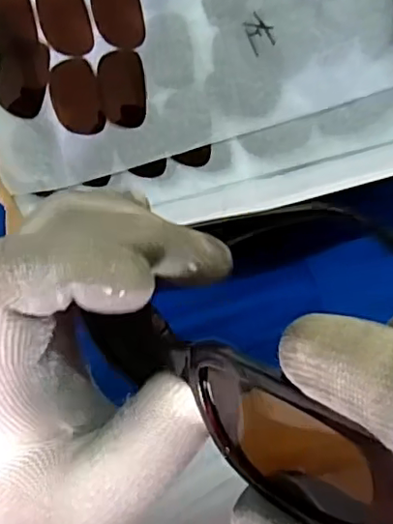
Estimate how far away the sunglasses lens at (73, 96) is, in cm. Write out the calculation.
Opposite edges: (67, 59), (84, 135)
Real size ≈ 5.1 cm
Apparent size = √((84 − 67)² + (135 − 59)²) = 78 px
Focal length ≈ 580 px
Depth = focal length × real size ÷ apparent size = 580 × 5.1 ÷ 78 = 37.9 cm
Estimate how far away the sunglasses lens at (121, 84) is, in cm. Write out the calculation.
Opposite edges: (117, 50), (126, 128)
Real size ≈ 5.3 cm
Apparent size = √((126 − 117)² + (128 − 50)²) = 79 px
Depth = focal length × real size ÷ apparent size = 580 × 5.3 ÷ 79 = 38.9 cm
